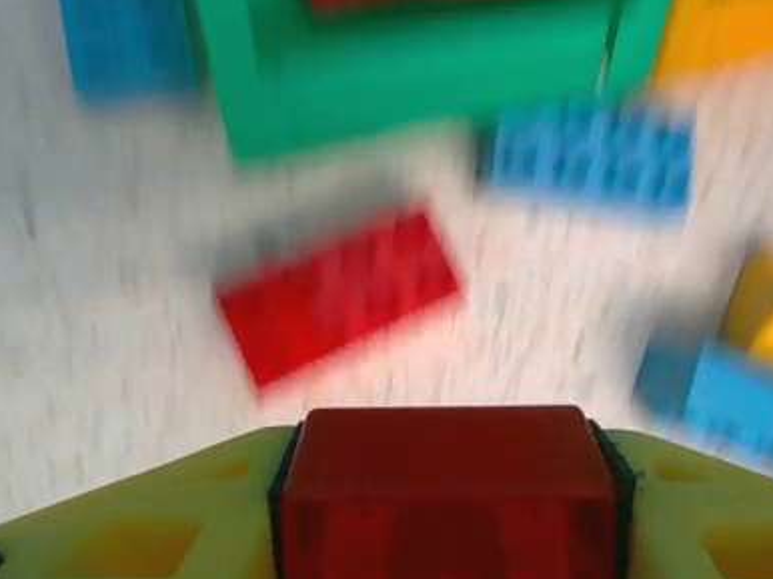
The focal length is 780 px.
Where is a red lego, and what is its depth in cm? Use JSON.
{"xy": [309, 307], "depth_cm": 20.7}
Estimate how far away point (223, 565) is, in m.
0.062
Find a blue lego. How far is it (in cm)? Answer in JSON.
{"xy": [127, 31], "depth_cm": 20.6}
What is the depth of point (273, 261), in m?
0.225
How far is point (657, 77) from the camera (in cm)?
22.5
